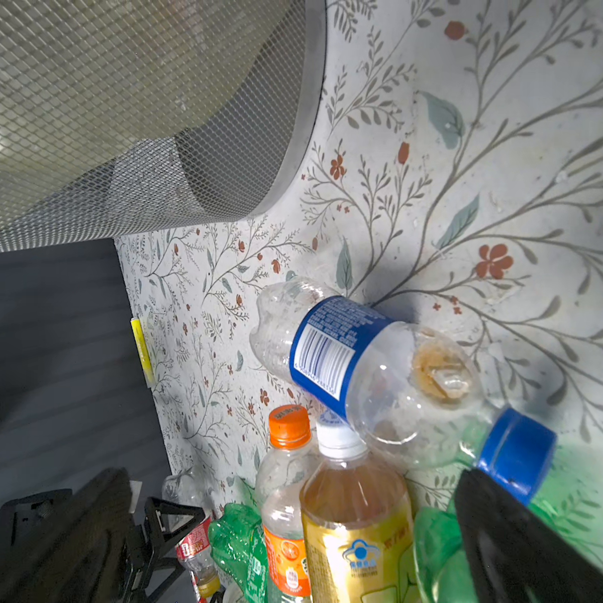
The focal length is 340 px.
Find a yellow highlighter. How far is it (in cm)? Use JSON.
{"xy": [135, 321], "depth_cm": 66.1}
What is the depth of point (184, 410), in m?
0.539
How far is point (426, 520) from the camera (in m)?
0.154
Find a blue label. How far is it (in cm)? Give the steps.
Pixel: (339, 327)
Edge pixels: (311, 393), (357, 304)
Size in the image = sqrt((357 - 311)**2 + (393 - 304)**2) = 100 px
Actual size ~ 4.9 cm
Distance = focal length * actual size / size in the image = 340 * 4.9 / 100 = 16.7 cm
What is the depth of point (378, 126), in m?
0.186
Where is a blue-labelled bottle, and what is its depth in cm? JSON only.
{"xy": [409, 378], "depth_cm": 14.0}
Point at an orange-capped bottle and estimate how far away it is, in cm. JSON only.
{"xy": [292, 459], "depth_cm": 24.2}
